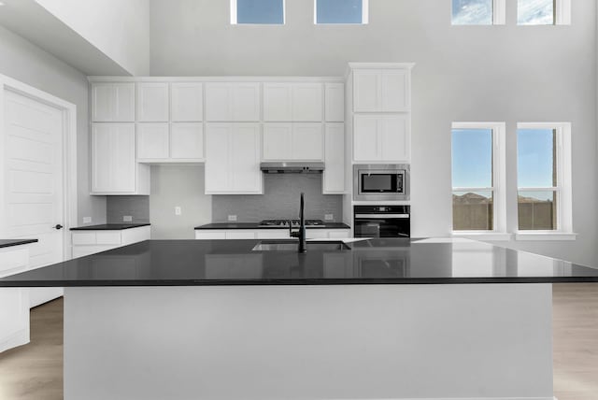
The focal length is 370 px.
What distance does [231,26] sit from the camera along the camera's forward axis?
512 cm

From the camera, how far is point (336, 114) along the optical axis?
4.71 meters

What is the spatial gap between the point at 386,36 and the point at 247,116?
7.53 feet

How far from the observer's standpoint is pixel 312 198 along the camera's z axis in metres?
5.12

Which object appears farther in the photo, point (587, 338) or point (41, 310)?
point (41, 310)

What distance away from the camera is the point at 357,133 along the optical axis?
14.2 ft

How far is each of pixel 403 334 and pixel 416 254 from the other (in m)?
0.46

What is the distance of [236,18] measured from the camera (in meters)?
5.24

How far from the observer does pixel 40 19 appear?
321cm

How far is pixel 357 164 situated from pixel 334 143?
0.53m

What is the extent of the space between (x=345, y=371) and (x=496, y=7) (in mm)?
5631

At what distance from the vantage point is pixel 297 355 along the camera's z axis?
1.85 metres

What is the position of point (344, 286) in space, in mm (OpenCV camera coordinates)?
(232, 442, 1869)

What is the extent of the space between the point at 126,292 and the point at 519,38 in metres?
5.87

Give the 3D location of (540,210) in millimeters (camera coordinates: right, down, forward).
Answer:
(3535, 157, 5344)

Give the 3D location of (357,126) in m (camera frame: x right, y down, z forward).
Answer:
(0.69, -0.87, 4.33)

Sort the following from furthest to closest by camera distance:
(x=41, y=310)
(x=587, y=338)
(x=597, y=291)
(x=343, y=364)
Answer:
1. (x=597, y=291)
2. (x=41, y=310)
3. (x=587, y=338)
4. (x=343, y=364)

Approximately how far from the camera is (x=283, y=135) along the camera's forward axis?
15.4 ft

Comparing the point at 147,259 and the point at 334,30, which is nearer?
the point at 147,259

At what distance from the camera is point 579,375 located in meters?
2.48

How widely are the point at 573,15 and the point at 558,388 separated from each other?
207 inches

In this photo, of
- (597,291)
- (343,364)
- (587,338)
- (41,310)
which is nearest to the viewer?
(343,364)

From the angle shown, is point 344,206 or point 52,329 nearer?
point 52,329
